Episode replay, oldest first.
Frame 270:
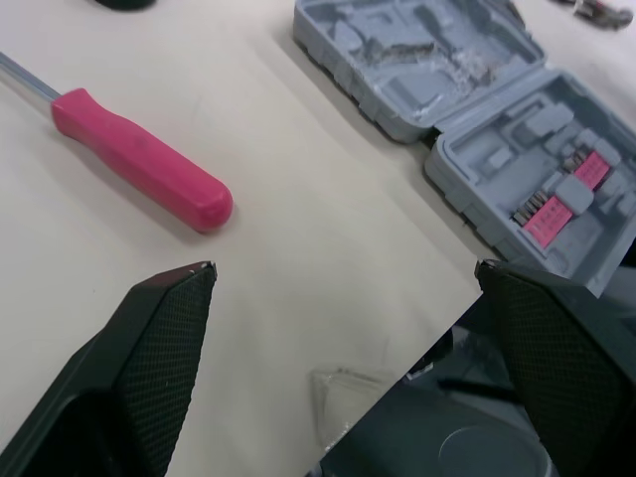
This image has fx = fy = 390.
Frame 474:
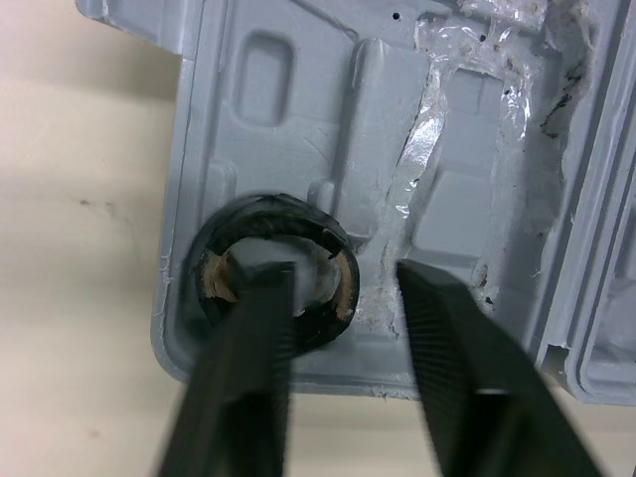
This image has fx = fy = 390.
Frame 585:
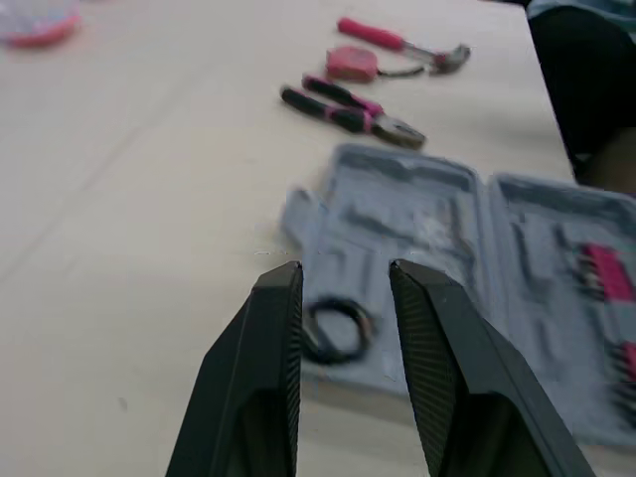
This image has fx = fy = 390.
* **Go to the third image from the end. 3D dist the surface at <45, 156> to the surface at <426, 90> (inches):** 9
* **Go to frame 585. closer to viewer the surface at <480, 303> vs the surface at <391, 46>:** surface at <480, 303>
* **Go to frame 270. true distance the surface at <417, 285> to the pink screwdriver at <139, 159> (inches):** 5
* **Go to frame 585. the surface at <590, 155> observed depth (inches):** 29
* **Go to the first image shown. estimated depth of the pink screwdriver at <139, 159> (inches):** 6
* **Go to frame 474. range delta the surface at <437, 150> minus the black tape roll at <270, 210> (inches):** 1
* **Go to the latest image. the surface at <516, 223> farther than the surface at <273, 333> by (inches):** 9
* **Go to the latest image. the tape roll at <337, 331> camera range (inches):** 9
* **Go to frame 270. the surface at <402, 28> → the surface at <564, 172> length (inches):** 6
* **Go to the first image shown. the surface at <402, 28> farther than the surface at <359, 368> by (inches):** 5
